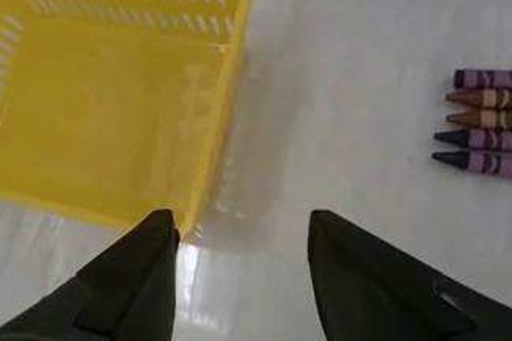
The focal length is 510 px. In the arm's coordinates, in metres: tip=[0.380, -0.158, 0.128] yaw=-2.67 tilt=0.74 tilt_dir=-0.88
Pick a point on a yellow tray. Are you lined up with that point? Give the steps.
Yellow tray: pixel (73, 80)
Where the gripper would land if it went straight down: (275, 292)
Error right in the image ≈ -0.101 m
Error up in the image ≈ 0.111 m
Image right, in the arm's axes = (cos(yaw), sin(yaw)) = (cos(-2.67), sin(-2.67)) = (-0.891, -0.454)
Image up, in the arm's axes = (-sin(yaw), cos(yaw)) = (0.454, -0.891)
Move = error right · image right + error up · image up = -0.101 · (-0.891, -0.454) + 0.111 · (0.454, -0.891) = (0.140, -0.053) m
New position = tip + move = (0.380, -0.158) + (0.140, -0.053) = (0.520, -0.211) m
Length of the move = √(0.140² + (-0.053)²) = 0.150 m
Lined up (within 0.02 m)? 0.150 ≥ 0.02, so no
